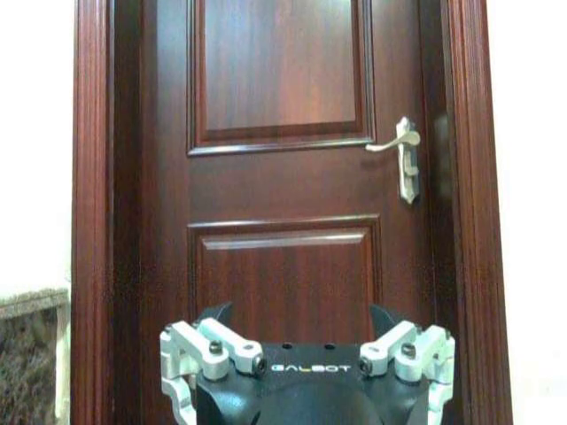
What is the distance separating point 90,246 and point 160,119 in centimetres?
25.3

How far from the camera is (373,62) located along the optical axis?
0.658 meters

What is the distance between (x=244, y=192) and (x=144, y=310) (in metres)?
0.292

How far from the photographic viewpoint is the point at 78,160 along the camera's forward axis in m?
0.556

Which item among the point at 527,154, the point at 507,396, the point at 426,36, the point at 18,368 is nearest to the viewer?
the point at 18,368

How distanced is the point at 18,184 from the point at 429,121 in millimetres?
844

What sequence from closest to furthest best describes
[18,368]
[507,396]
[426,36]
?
[18,368]
[507,396]
[426,36]

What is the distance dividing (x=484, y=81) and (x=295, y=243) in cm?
42.9

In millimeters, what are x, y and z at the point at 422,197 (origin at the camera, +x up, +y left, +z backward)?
(34, -295, -633)

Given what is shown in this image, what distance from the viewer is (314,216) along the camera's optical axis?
0.641 metres

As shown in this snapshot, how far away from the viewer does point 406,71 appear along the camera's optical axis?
0.653 meters

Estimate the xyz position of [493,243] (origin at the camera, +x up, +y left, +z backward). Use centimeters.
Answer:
(-3.5, -36.9, -51.6)

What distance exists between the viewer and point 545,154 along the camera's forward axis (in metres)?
0.538

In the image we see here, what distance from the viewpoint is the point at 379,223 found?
2.089ft

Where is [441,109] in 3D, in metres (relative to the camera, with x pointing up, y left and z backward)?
(0.163, -0.310, -0.581)

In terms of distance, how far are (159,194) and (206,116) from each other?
0.170m

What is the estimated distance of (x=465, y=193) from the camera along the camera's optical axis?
1.745ft

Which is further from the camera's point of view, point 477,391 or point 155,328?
point 155,328

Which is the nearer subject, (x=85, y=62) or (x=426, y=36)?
(x=85, y=62)

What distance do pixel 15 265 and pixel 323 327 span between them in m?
0.607

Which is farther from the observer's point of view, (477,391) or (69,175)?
(69,175)

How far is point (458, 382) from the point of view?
21.03 inches

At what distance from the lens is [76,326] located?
0.538 metres
